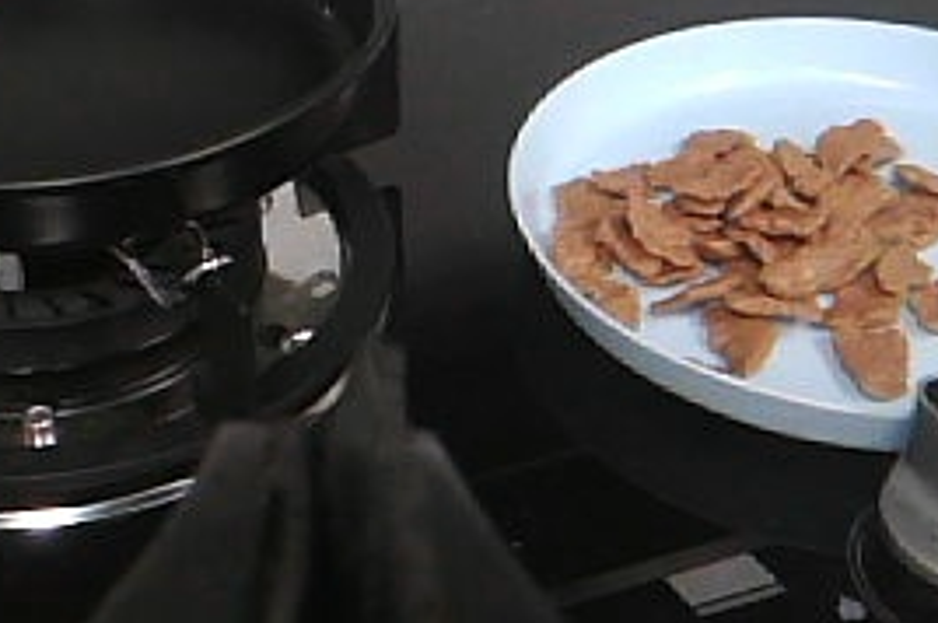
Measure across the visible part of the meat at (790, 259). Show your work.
Actual size ≈ 9.9 cm
Edge pixels: (551, 259), (929, 259)
Apparent size = 929 - 551 = 378 px
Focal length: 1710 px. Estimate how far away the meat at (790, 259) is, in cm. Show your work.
Distance = focal length × actual size / apparent size = 1710 × 9.9 / 378 = 44.8 cm
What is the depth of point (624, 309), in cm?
43.8
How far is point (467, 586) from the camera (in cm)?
9.3
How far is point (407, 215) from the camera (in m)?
0.497
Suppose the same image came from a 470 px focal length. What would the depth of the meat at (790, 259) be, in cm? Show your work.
Distance = focal length × actual size / apparent size = 470 × 9.9 / 378 = 12.3 cm
